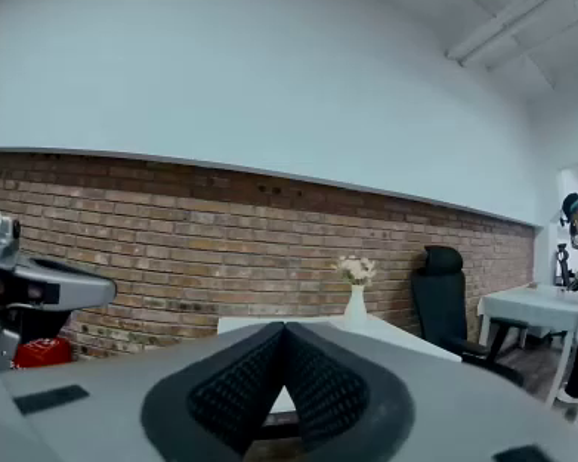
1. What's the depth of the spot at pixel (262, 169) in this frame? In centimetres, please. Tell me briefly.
In this image, the depth of the spot at pixel (262, 169) is roughly 90.6 cm.
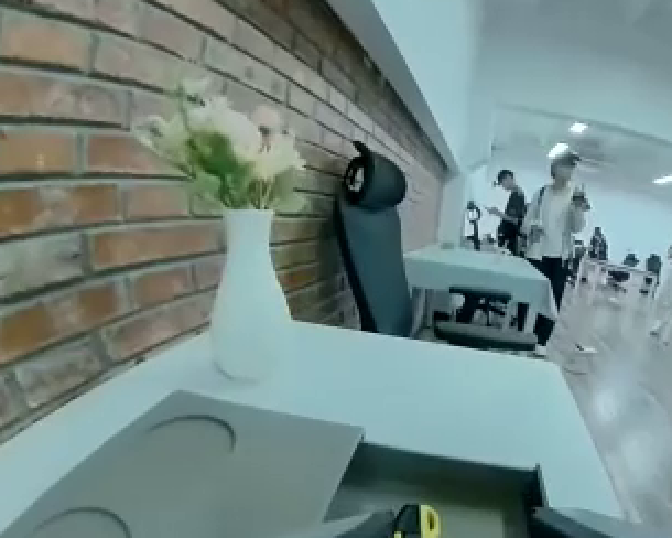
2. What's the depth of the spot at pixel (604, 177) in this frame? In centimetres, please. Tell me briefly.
In this image, the depth of the spot at pixel (604, 177) is roughly 380.2 cm.
